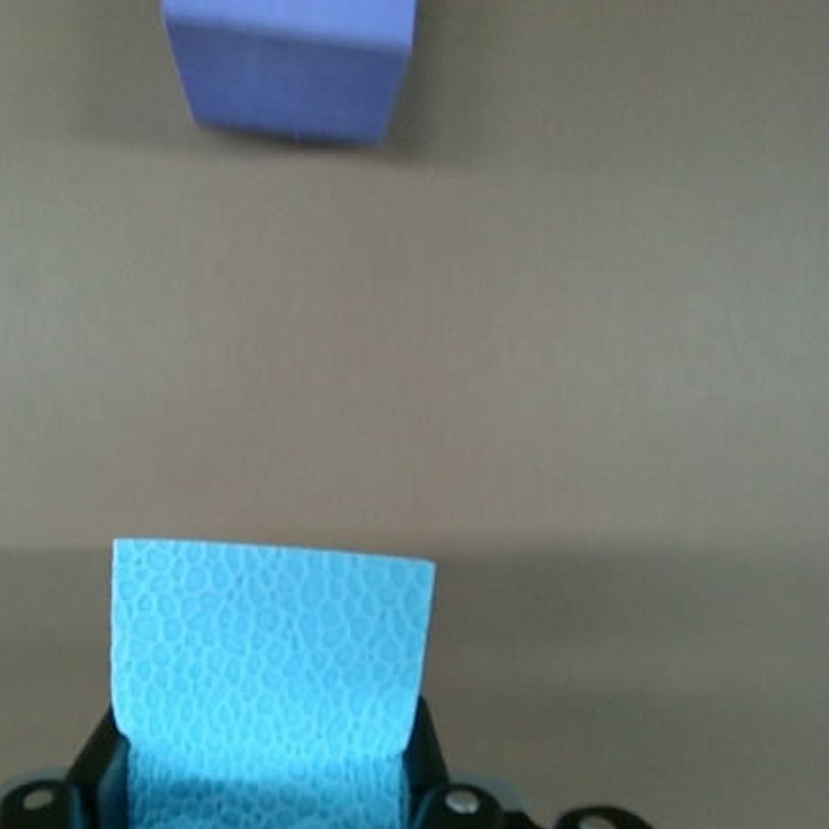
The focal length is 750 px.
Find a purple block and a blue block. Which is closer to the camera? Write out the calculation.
Purple block: pixel (291, 68), depth ≈ 18.6 cm
Blue block: pixel (272, 722), depth ≈ 14.2 cm
Depths: 14.2 < 18.6
Closer to the camera: blue block
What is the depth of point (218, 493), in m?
0.24
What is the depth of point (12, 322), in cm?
23.1
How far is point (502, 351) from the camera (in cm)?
24.3
